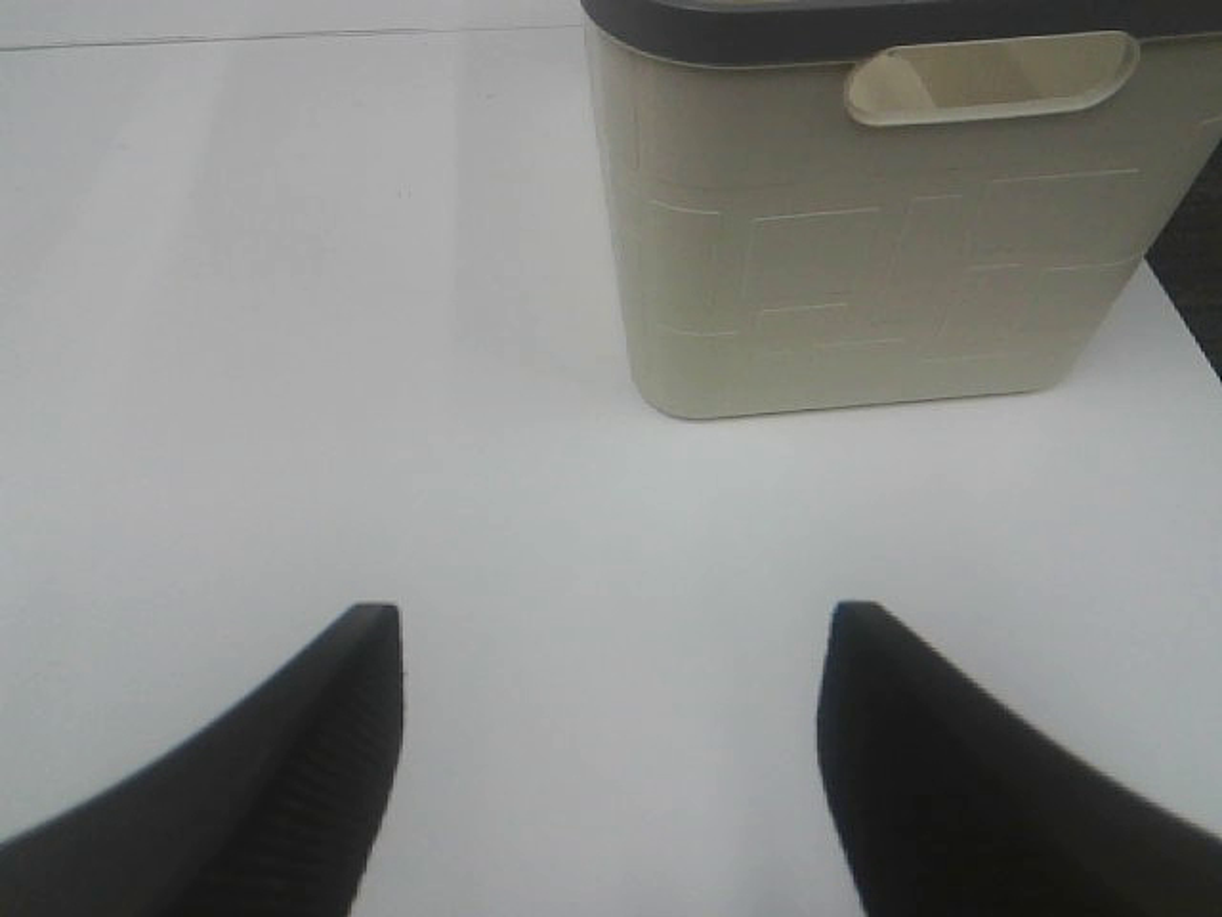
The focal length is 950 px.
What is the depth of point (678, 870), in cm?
34.2
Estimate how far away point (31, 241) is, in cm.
55.2
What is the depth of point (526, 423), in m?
0.469
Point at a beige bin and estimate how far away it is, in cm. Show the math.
Location: (879, 249)
Endpoints: (610, 210), (1175, 210)
Span in pixels = 1175 − 610 = 565 px
True span ≈ 21.9 cm
Depth = focal length × true span / span in pixels = 950 × 21.9 / 565 = 36.8 cm
